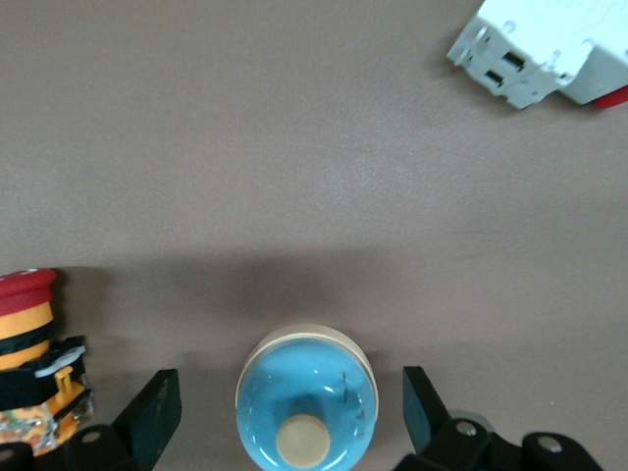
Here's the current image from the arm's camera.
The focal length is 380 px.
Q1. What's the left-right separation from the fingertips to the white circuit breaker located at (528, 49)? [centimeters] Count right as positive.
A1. 8.8

